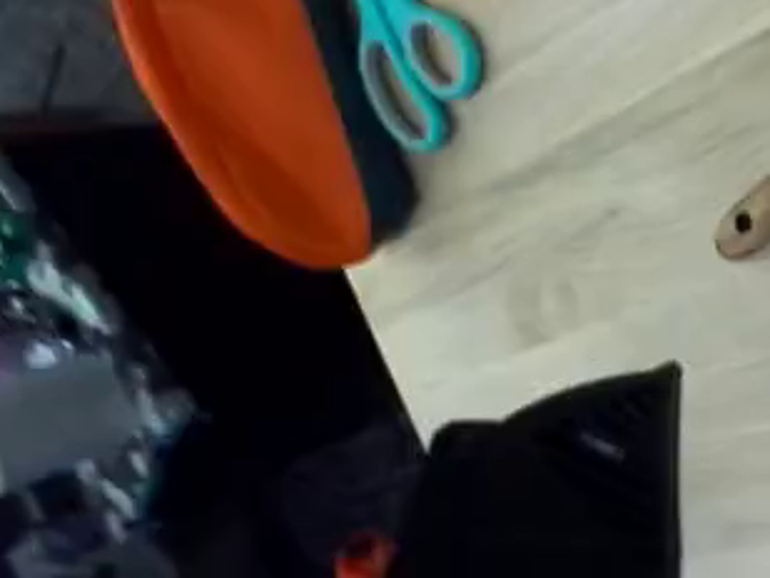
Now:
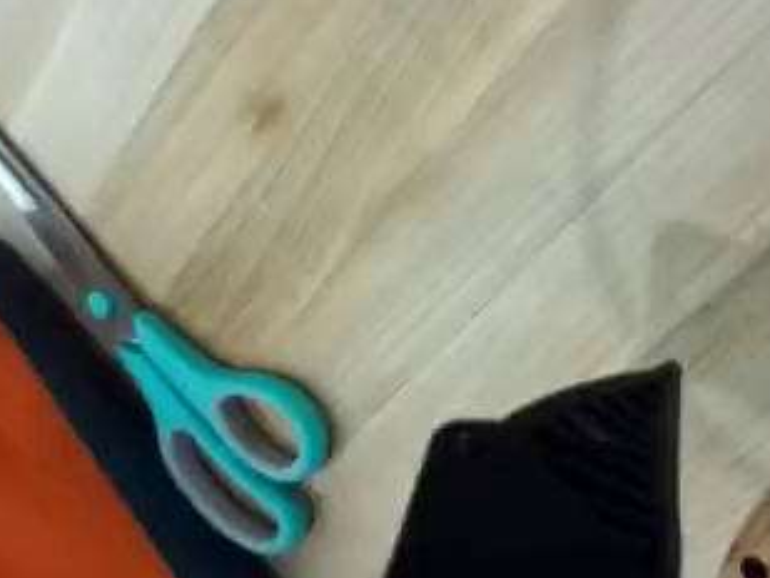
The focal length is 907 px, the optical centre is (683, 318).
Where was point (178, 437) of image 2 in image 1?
[373, 45]
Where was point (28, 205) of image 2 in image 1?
out of view
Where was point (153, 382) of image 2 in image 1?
[368, 1]
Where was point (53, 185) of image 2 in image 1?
out of view
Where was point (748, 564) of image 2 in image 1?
[740, 218]
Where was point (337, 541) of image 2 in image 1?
[463, 156]
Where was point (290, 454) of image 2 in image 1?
[449, 77]
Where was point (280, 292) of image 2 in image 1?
out of view
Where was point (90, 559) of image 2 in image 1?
[298, 109]
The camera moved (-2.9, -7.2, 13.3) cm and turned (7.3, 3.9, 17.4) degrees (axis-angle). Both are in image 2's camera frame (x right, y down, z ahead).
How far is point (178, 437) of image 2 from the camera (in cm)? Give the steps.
Match in image 1: (373, 45)
Lens distortion: small
With the camera's turn undone = (373, 45) rotated by (-7.3, -3.9, -17.4) degrees = (260, 273)
Shift in y = 273 - 437 = -164 px
Pixels from centre = 273 - 318 = -45 px
Depth = (focal length * move down - pixels from centre * move ahead) / shift = (907 * (-7.2) - (-45) * 13.3) / (-164) = (-6530.4 - (-598.5)) / (-164) = -5931.9 / (-164) = 36.2 cm
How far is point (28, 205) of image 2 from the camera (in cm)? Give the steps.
Match in image 1: out of view, so can't triangulate
Depth ~ 36.4 cm
